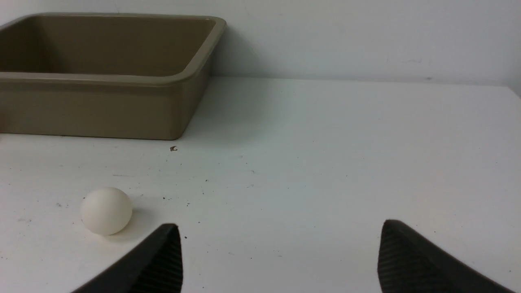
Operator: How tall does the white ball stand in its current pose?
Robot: 40 mm.
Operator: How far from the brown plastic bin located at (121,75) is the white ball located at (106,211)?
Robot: 146 mm.
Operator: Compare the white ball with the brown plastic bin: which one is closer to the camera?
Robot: The white ball.
